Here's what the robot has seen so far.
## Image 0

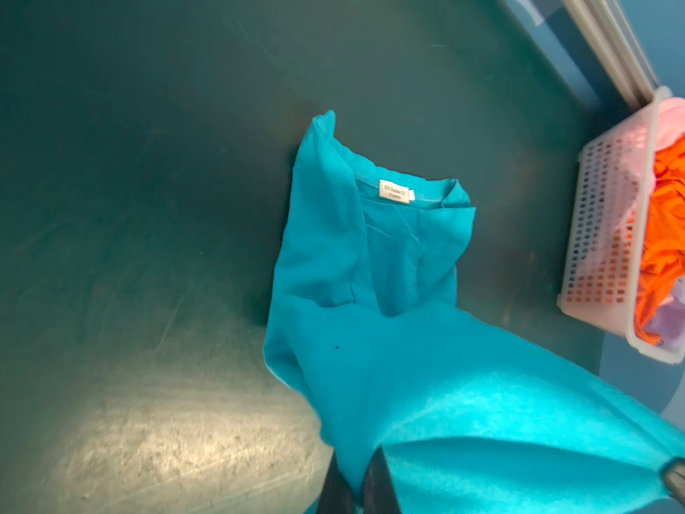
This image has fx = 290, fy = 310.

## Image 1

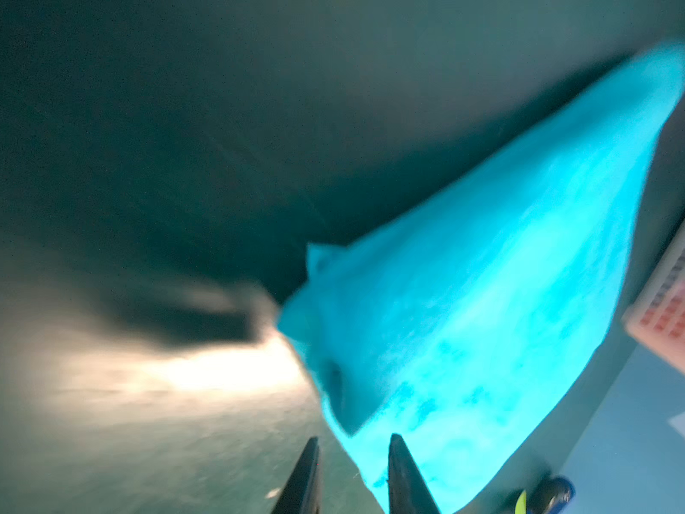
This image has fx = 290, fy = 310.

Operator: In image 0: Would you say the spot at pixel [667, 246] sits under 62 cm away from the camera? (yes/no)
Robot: yes
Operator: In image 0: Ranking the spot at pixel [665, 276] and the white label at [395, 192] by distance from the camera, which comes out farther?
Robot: the spot at pixel [665, 276]
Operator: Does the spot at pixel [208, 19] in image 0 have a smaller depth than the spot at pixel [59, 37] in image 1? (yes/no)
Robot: no
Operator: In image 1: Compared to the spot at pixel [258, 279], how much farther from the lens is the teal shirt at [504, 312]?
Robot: ~3.7 cm
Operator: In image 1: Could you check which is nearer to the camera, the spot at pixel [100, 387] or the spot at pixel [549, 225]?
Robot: the spot at pixel [100, 387]
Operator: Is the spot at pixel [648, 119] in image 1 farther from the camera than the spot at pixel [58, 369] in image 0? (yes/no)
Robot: no
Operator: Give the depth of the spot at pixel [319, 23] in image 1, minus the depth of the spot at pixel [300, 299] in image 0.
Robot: -14.5 cm
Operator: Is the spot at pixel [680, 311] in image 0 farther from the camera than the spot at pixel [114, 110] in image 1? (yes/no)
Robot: yes
